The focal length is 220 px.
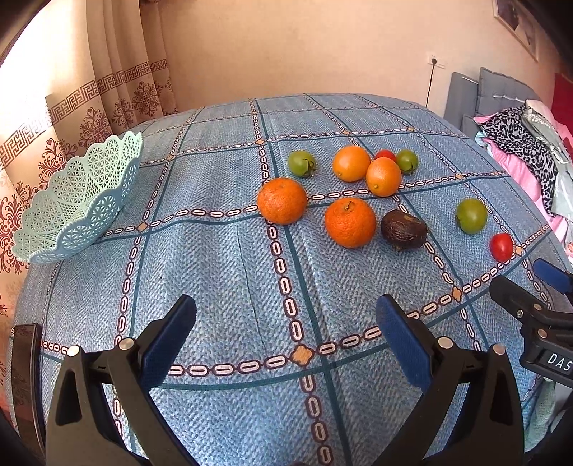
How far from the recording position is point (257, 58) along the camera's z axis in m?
0.805

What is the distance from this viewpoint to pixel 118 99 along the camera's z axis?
1.328 feet

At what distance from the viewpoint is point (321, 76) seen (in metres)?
0.918

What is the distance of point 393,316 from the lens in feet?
0.277

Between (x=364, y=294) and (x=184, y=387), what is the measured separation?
12.9cm

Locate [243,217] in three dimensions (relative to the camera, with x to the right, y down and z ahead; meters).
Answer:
(-0.036, -0.013, 0.185)

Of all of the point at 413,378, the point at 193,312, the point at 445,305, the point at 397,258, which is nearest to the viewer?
the point at 413,378

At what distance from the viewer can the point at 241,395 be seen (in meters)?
0.097

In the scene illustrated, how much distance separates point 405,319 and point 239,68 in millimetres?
1154

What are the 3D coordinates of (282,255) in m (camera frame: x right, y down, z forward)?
(-0.003, 0.016, 0.159)

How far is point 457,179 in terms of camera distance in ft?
0.709

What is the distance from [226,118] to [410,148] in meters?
0.309

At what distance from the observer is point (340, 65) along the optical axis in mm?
874

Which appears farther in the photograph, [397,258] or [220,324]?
[397,258]

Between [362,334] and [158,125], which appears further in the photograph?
[158,125]

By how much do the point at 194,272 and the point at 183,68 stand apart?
1113mm

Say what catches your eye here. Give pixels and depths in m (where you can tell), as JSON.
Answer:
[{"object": "counter", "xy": [222, 272], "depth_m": 0.151}, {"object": "small red tomato", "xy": [385, 155]}, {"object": "basket", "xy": [77, 204]}, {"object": "avocado", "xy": [404, 229], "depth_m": 0.140}]

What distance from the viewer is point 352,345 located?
0.115 metres
